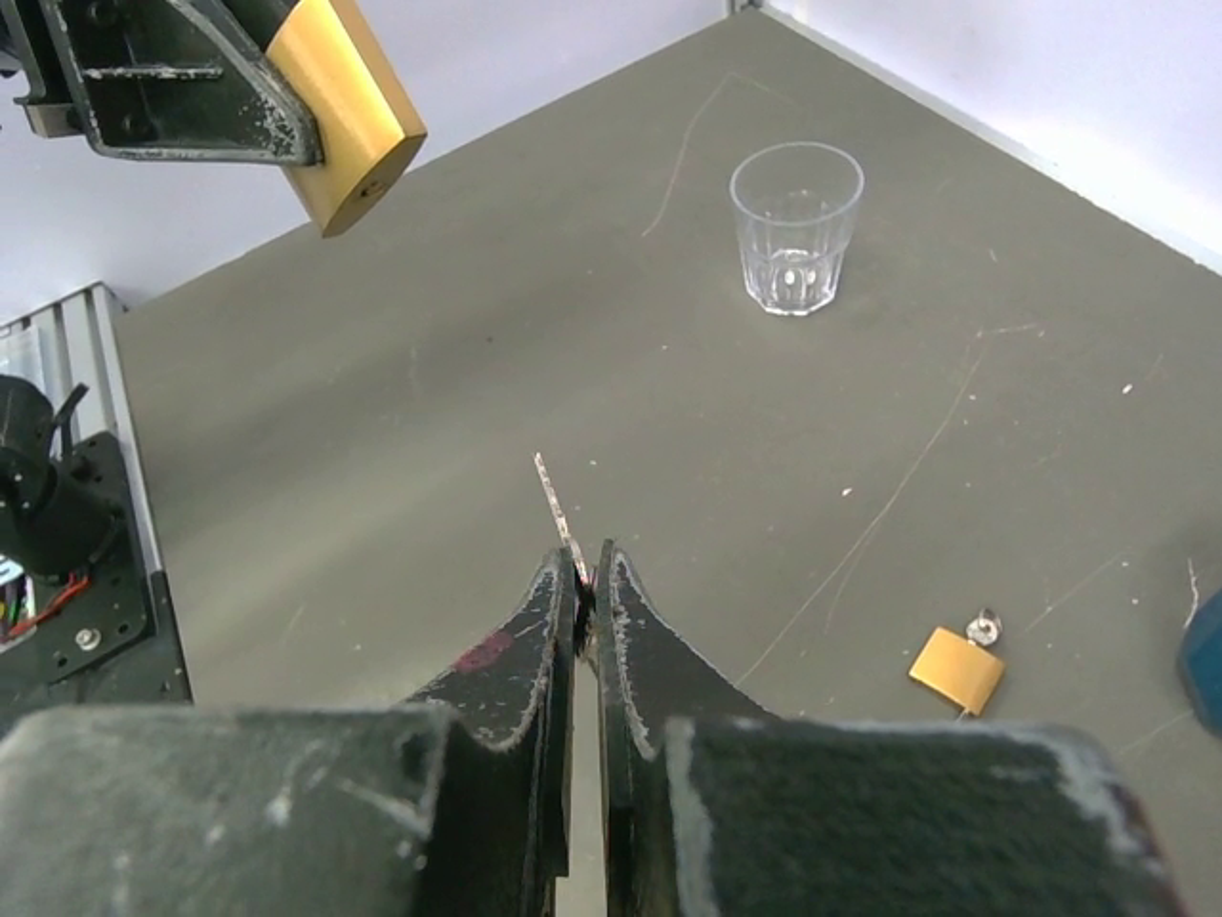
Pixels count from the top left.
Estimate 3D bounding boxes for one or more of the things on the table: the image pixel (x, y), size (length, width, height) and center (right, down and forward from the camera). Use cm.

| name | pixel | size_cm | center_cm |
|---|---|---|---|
| clear drinking glass | [797, 205] | [8.2, 7.8, 8.7] | [12.7, -15.5, 52.0] |

